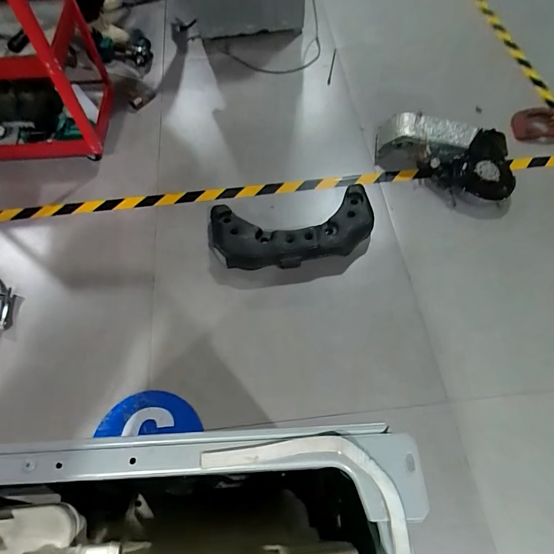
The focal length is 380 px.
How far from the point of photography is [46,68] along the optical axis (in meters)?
1.04

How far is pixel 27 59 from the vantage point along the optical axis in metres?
1.07

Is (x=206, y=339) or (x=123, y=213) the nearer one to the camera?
(x=206, y=339)

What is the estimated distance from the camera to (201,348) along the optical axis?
1118mm

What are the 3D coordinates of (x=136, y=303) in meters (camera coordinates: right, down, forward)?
(-0.434, 0.081, 1.175)

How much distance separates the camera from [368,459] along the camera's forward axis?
0.742 ft

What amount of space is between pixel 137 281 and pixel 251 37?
1.14 metres

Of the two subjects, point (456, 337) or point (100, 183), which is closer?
point (456, 337)

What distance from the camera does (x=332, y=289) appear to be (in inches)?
45.42

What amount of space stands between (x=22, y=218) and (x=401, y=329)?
129.5cm

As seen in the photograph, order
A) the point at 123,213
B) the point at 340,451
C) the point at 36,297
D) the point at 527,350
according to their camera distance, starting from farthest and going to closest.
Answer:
the point at 123,213 → the point at 36,297 → the point at 527,350 → the point at 340,451

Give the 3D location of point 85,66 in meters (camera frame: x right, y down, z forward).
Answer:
(-0.789, -0.869, 1.569)

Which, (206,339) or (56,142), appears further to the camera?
(56,142)

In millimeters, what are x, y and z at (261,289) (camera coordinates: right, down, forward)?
(-46, 38, 1159)

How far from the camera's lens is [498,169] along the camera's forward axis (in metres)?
1.23

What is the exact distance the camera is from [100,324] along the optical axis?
1145 millimetres

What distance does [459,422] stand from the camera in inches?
38.27

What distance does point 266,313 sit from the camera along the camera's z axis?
44.58 inches

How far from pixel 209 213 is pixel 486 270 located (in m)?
0.89

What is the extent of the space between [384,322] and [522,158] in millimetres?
813

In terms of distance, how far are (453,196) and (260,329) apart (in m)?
0.77

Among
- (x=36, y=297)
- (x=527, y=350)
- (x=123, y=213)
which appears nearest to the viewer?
(x=527, y=350)

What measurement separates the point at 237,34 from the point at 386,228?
3.411 ft
